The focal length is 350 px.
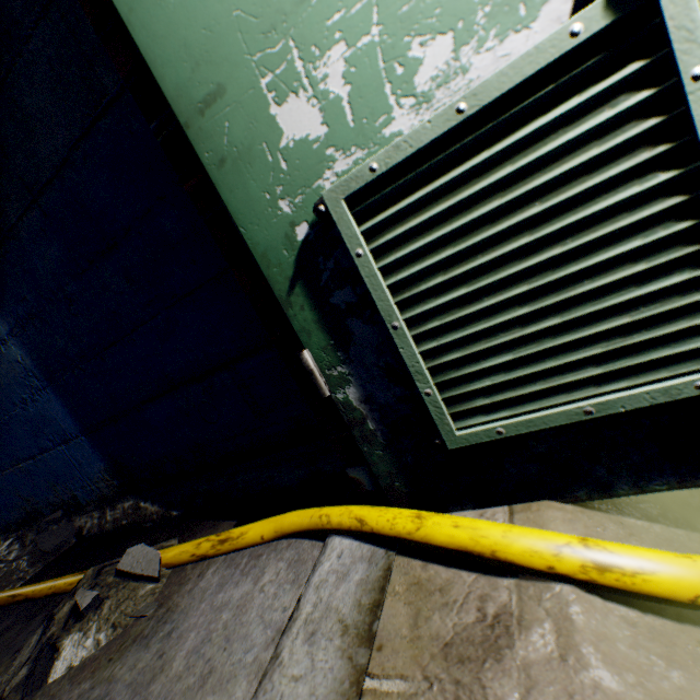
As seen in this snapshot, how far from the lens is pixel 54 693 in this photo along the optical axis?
3.49 feet

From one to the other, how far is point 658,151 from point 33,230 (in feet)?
7.04

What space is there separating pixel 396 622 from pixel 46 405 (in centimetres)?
228

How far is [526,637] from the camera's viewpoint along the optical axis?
59cm

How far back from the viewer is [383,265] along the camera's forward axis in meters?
0.73

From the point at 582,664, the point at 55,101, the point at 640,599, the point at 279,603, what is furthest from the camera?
the point at 55,101

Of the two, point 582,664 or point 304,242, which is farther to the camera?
point 304,242

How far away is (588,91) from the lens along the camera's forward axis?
53 centimetres

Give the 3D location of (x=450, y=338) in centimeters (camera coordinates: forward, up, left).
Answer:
(74, 2, -21)

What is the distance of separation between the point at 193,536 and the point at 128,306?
41.8 inches

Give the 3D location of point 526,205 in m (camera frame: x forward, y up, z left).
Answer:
(0.62, 0.26, -0.31)

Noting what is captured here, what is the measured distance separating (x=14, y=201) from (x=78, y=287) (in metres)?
0.43

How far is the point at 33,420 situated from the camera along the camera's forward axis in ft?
7.03

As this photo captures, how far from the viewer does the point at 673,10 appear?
0.47 metres

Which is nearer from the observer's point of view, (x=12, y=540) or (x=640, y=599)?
(x=640, y=599)

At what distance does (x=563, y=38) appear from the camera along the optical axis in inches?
20.2

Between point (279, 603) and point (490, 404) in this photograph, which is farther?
point (279, 603)

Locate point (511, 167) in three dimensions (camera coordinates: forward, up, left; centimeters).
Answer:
(60, 31, -28)

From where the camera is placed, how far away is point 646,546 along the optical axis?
0.71m

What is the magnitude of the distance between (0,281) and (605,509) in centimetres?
263

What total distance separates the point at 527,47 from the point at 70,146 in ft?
5.17

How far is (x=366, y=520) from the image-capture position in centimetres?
96

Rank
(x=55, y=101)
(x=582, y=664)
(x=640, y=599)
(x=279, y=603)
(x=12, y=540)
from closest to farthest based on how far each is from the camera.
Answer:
(x=582, y=664)
(x=640, y=599)
(x=279, y=603)
(x=55, y=101)
(x=12, y=540)
